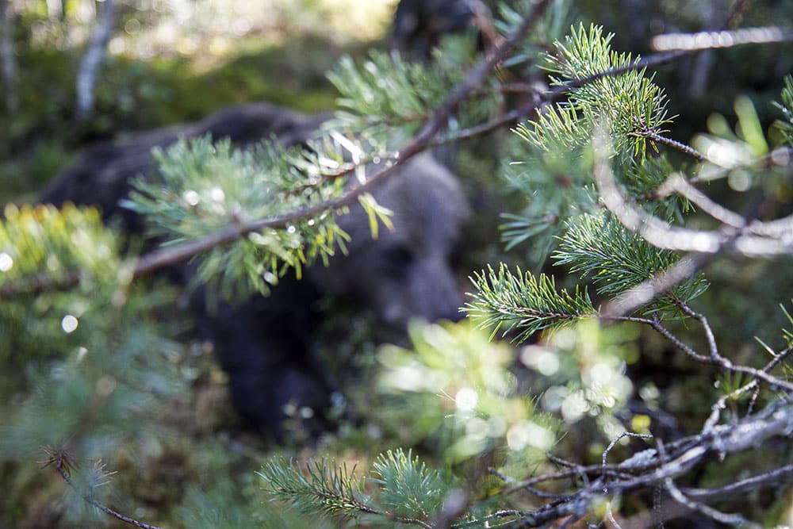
* **sensor-to-brown bear distance:** 2.5 m
